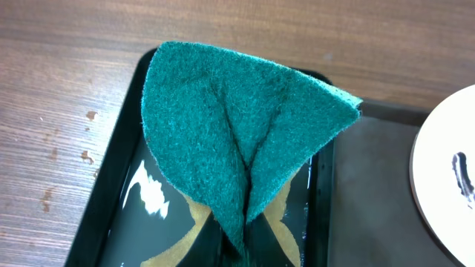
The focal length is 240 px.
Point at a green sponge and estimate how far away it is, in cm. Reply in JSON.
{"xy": [241, 116], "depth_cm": 8.1}
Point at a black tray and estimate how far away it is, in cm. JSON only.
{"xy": [119, 239], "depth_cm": 20.9}
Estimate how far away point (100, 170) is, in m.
0.19
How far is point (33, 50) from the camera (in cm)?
27.7
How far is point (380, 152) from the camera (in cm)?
24.3
